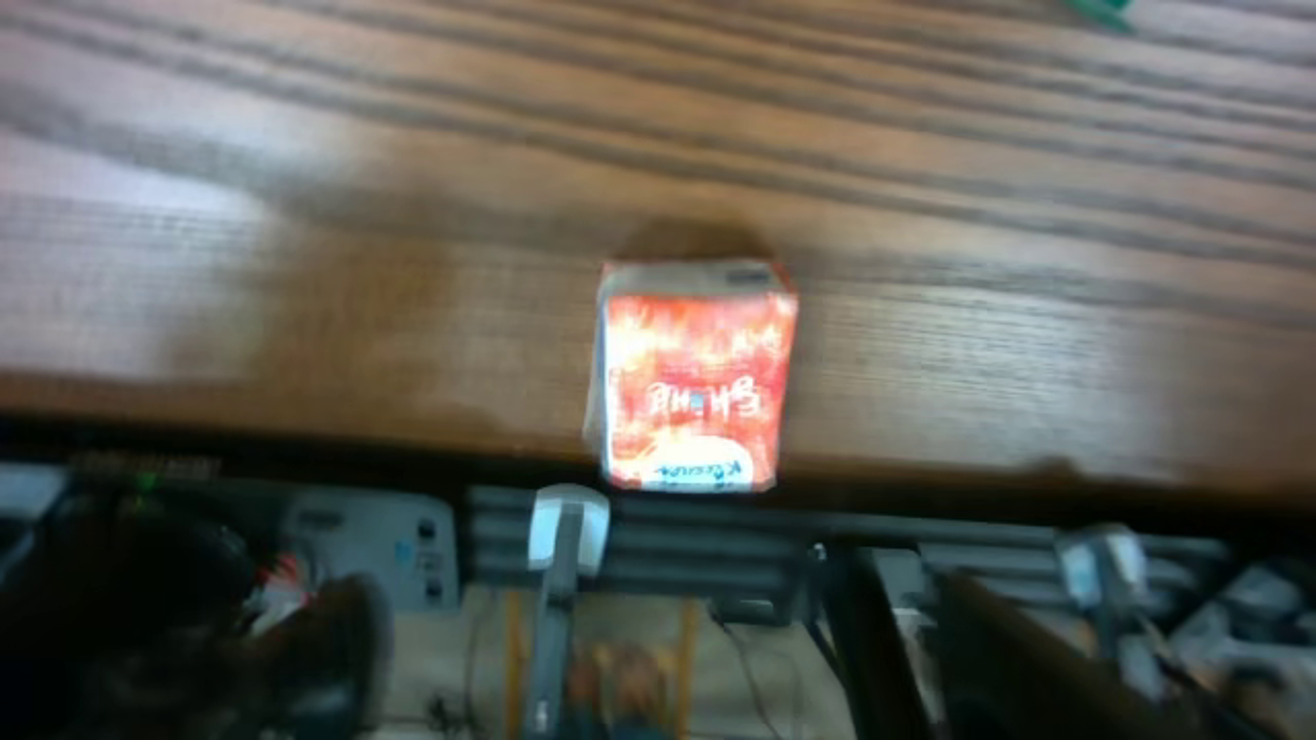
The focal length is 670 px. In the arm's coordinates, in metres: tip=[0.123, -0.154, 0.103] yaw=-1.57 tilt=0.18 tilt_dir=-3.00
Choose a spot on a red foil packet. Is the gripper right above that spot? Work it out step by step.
Red foil packet: at (696, 317)
Spot straight below the gripper: (647, 238)
Gap right in the picture ≈ 0.013 m
Gap up in the picture ≈ -0.011 m
Picture right, in the arm's axes = (cos(yaw), sin(yaw)) = (cos(-1.57), sin(-1.57)) = (0.001, -1.000)
Picture up, in the arm's axes = (-sin(yaw), cos(yaw)) = (1.000, 0.001)
Move = gap right × picture right + gap up × picture up = 0.013 × (0.001, -1.000) + (-0.011) × (1.000, 0.001) = (-0.011, -0.013) m
Goal = tip + move = (0.123, -0.154) + (-0.011, -0.013) = (0.112, -0.167) m
Length of the move = √((-0.011)² + (-0.013)²) = 0.017 m
Lined up (within 0.02 m)? 0.017 < 0.02, so yes
